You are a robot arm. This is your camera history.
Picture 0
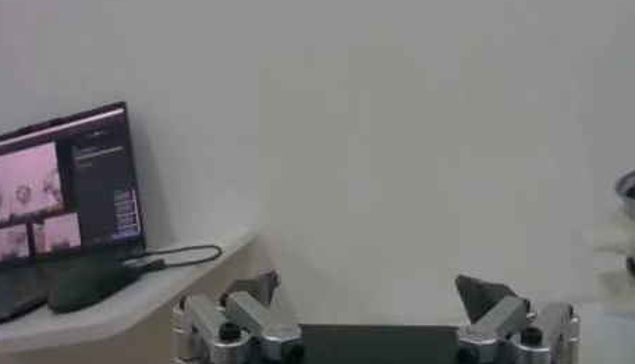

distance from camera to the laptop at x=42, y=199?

About 33.5 inches.

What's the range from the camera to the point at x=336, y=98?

About 28.4 inches.

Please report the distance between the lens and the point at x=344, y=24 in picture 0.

About 27.7 inches.

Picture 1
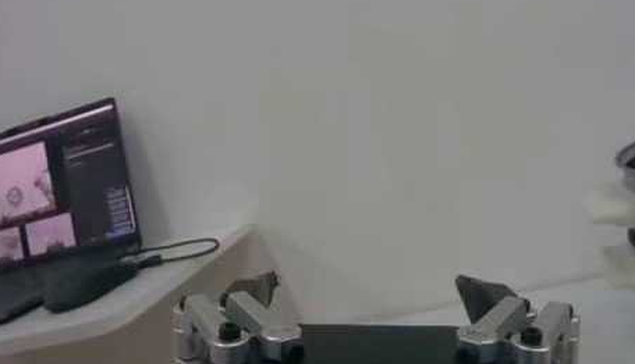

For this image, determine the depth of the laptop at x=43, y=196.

About 32.7 inches.

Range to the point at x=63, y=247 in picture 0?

About 32.8 inches.

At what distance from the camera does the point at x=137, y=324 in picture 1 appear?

About 33.5 inches.

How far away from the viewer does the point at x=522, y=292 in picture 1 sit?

About 26.3 inches.

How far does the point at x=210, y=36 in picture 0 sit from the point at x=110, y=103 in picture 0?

About 8.9 inches.

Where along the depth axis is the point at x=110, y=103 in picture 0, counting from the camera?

About 33.0 inches.

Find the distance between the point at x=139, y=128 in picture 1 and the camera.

About 31.9 inches.

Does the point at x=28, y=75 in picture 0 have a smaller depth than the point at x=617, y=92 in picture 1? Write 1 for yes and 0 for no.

0

